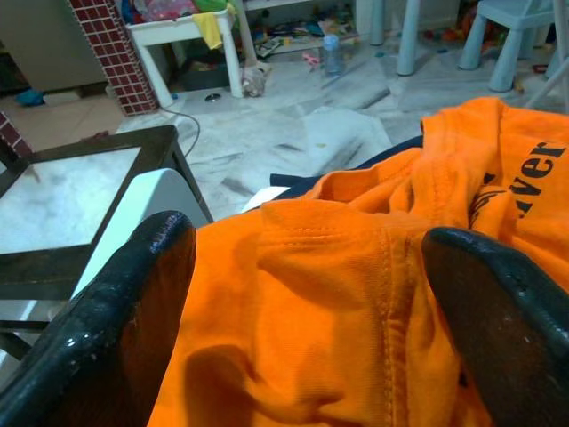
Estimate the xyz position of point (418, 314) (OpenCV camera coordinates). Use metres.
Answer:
(0.034, 0.026, 0.094)

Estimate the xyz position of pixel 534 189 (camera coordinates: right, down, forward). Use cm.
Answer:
(11.7, -1.2, 17.0)

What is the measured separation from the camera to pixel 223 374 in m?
0.103

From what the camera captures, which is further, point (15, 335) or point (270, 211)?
point (15, 335)

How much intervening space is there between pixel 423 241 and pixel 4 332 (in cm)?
94.8

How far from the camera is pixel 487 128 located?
0.219m

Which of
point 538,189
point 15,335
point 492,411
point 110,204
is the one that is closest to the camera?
point 492,411

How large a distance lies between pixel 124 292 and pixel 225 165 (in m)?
1.351

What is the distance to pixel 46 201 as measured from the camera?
0.698m

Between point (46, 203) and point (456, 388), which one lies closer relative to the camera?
point (456, 388)

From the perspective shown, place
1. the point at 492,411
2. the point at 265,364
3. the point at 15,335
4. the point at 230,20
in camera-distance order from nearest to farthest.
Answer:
1. the point at 492,411
2. the point at 265,364
3. the point at 15,335
4. the point at 230,20

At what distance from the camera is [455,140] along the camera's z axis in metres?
0.214

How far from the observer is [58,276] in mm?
536

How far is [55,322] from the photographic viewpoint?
0.059 meters

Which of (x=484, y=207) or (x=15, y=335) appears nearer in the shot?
(x=484, y=207)

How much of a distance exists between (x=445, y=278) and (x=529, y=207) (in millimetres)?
103

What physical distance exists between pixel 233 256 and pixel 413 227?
2.34 inches

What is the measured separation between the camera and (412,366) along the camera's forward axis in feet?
0.303

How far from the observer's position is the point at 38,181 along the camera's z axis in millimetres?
760

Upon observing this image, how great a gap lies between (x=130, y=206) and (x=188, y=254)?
197mm

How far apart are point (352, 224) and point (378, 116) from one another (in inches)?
58.94

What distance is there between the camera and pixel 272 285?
0.114 m

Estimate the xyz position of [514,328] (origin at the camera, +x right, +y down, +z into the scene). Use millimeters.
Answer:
(42, 21, 67)
